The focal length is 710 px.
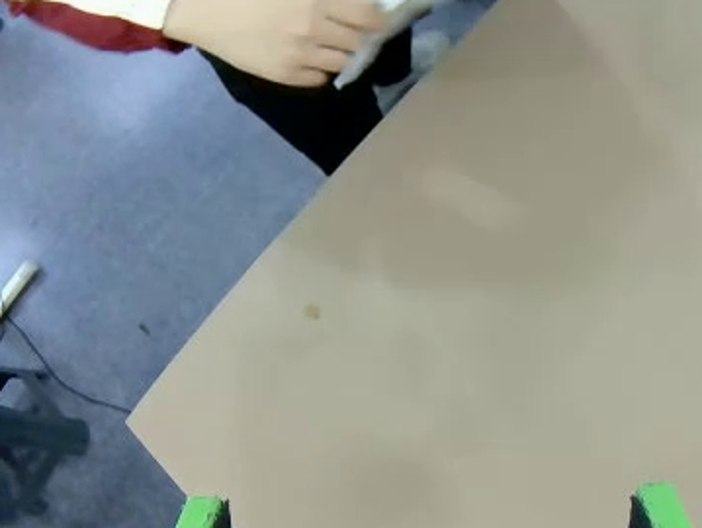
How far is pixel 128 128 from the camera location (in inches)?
87.05

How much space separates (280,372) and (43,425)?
4.096 ft

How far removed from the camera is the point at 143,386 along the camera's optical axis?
1.883 meters

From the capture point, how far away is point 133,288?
1995mm

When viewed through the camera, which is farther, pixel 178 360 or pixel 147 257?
pixel 147 257

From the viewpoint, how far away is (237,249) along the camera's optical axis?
6.309 feet

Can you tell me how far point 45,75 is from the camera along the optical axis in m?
2.459

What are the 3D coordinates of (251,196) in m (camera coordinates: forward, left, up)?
(1.964, 0.280, 0.189)

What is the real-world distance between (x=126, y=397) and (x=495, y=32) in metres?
1.464

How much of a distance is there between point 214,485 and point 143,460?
3.754 ft

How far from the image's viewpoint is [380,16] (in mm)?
566

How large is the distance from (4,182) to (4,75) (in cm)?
53.7

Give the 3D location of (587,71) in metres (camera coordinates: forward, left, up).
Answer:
(0.807, -0.282, 0.238)

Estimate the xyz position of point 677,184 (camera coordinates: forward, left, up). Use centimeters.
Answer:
(72.7, -36.0, 9.3)

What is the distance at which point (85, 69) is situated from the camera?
7.834ft

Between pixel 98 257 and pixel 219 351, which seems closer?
pixel 219 351

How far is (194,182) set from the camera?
204.6 centimetres

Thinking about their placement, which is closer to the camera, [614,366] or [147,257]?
[614,366]

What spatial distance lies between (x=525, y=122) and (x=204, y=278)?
1.288m

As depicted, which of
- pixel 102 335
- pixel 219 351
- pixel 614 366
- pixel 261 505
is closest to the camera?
pixel 614 366

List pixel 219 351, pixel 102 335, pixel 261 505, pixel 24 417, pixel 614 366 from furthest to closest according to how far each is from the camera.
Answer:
pixel 102 335 > pixel 24 417 > pixel 219 351 > pixel 261 505 > pixel 614 366

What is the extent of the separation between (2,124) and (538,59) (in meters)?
2.262

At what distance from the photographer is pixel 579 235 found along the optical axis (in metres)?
0.743
